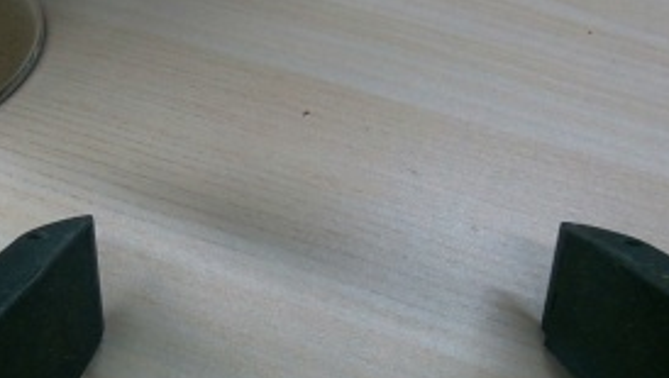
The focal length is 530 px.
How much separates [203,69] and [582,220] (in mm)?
93

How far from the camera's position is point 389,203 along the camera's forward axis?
0.380 feet

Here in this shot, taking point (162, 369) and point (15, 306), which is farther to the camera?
point (162, 369)

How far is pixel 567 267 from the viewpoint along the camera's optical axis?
87 mm

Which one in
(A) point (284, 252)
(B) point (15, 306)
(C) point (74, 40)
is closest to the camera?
(B) point (15, 306)

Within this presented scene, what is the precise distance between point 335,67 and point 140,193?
0.058m

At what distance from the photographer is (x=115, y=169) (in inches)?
4.47

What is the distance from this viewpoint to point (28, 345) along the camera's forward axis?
0.198ft

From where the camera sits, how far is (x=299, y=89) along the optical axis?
13.0cm

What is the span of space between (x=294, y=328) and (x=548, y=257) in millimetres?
54

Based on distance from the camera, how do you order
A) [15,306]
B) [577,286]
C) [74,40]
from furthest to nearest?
1. [74,40]
2. [577,286]
3. [15,306]

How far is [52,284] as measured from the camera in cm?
6.7

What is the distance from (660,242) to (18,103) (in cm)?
14.6

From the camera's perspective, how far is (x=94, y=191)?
0.110 metres

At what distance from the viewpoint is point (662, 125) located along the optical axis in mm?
134

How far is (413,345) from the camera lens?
101 mm

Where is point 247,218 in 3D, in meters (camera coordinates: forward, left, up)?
(0.111, 0.018, -0.006)

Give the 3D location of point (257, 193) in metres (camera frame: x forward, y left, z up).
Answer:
(0.114, 0.017, -0.001)

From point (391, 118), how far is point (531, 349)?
5.8cm

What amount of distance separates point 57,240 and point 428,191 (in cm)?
7.6

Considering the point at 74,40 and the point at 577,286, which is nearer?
the point at 577,286

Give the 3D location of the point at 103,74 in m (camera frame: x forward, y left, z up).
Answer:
(0.127, 0.057, 0.029)

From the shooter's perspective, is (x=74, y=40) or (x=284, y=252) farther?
(x=74, y=40)
